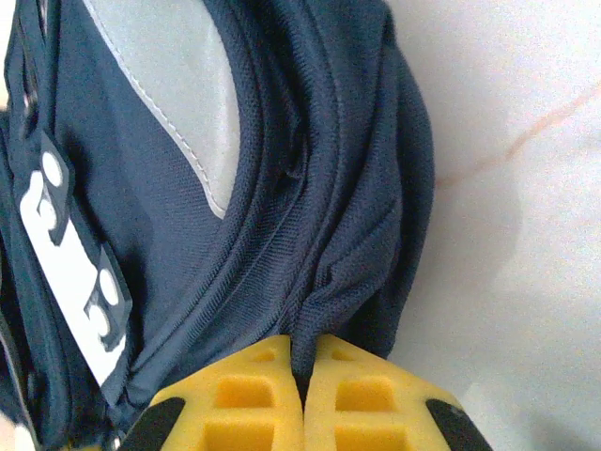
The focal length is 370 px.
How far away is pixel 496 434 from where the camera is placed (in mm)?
100

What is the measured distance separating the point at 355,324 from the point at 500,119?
0.068 meters

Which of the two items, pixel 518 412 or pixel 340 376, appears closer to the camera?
pixel 340 376

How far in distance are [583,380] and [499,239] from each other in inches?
1.49

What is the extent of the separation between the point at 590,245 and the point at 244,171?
3.24 inches

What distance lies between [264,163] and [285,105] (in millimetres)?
13

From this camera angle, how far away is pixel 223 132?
0.081 m

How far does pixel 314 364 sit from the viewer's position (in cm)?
7.6

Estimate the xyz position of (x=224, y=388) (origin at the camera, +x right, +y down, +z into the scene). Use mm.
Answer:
(-14, 31, 70)

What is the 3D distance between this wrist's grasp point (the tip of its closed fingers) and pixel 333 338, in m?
0.012

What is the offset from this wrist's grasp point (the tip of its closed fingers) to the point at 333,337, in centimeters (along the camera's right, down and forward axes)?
(0.7, -0.7, -0.7)

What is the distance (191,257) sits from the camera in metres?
0.102

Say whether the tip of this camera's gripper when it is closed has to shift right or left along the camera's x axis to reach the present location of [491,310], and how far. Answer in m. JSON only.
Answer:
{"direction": "right", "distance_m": 0.052}

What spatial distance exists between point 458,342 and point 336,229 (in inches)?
2.33

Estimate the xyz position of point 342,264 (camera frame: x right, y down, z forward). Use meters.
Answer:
(0.009, 0.008, 0.077)

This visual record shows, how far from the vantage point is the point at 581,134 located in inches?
3.45

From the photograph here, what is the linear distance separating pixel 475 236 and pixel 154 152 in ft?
0.304

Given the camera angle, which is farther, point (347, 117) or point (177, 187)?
point (177, 187)

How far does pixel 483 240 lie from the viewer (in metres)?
0.103

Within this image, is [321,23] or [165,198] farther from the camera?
[165,198]

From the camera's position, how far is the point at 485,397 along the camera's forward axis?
0.102m

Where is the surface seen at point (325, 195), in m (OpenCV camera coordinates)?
(0.005, -0.006, 0.075)

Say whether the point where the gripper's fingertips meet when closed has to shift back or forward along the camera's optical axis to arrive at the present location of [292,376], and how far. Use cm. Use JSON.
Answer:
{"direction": "back", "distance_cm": 2.2}

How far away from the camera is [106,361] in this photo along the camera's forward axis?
14.8cm

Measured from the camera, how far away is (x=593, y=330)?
0.086 meters
